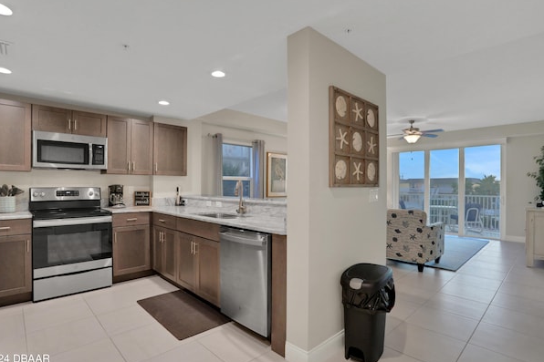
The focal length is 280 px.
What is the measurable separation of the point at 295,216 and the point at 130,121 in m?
3.35

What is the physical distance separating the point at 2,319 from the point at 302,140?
10.8 ft

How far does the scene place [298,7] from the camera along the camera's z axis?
1.81 m

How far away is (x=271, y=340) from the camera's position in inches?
87.7

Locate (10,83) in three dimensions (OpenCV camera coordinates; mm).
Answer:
(-2899, -1082, 3081)

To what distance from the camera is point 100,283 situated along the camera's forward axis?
345cm

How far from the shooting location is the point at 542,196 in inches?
222

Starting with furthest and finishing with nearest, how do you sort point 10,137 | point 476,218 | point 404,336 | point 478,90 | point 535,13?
1. point 476,218
2. point 478,90
3. point 10,137
4. point 404,336
5. point 535,13

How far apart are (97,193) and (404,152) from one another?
764 cm

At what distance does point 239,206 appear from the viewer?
3.33 meters

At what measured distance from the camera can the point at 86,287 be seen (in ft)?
11.0

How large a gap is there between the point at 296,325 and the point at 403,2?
2258 millimetres

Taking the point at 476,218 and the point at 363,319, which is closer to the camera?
the point at 363,319

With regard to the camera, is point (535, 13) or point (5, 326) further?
point (5, 326)

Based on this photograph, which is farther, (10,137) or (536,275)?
(536,275)

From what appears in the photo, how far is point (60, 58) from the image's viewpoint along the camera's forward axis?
252 cm

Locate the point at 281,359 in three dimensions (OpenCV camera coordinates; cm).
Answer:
(7, 133, 209)

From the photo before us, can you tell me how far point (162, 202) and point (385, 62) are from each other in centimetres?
374

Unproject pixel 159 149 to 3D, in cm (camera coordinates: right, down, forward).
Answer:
(-180, -51, 446)

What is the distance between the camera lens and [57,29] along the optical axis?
6.77 feet

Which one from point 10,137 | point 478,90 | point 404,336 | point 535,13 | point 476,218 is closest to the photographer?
point 535,13

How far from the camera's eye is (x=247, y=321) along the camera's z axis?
239 cm

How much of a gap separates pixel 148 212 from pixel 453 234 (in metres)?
7.22
